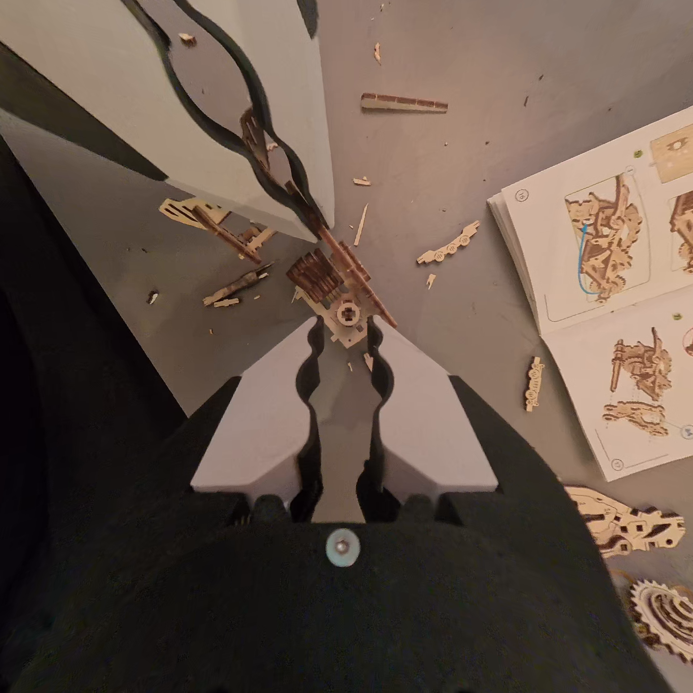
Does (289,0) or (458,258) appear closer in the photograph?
(289,0)

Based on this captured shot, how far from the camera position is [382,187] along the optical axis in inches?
7.32

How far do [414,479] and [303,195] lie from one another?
10.8cm

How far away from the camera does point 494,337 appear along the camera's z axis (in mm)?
178

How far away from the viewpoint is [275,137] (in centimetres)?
9.7

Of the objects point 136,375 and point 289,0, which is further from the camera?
point 136,375

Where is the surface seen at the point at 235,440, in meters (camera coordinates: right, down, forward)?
(-0.028, 0.023, 0.072)

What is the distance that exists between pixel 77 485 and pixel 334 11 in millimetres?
385

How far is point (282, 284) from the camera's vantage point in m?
0.20

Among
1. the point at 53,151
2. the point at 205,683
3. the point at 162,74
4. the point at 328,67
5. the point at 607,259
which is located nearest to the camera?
the point at 205,683

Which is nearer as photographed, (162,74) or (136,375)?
(162,74)

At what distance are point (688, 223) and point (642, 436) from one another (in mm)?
115

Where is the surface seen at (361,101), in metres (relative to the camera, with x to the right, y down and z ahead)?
(0.009, -0.153, 0.182)

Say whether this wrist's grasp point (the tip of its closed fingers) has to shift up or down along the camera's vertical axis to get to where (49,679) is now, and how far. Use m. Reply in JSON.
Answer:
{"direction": "down", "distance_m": 0.060}

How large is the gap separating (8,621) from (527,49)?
1.763 ft

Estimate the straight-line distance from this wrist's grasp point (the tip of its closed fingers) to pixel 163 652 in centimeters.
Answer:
12.9

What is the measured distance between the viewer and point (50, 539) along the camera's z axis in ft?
0.74

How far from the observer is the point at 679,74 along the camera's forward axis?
0.523ft

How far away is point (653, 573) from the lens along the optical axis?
0.549ft

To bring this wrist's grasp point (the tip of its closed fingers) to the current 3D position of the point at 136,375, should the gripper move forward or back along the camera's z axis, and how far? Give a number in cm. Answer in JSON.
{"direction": "forward", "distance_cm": 6.9}

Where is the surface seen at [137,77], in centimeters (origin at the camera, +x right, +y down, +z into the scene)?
(-5.2, -6.7, 7.3)

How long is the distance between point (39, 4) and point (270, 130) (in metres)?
0.05

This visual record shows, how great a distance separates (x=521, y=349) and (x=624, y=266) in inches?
2.60

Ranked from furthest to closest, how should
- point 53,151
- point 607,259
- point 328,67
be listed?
point 53,151 → point 328,67 → point 607,259

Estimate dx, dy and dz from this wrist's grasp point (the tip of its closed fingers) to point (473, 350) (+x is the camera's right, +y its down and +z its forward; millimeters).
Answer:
(78, 17, 28)

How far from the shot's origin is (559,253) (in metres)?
0.16

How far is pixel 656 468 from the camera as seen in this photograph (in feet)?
0.54
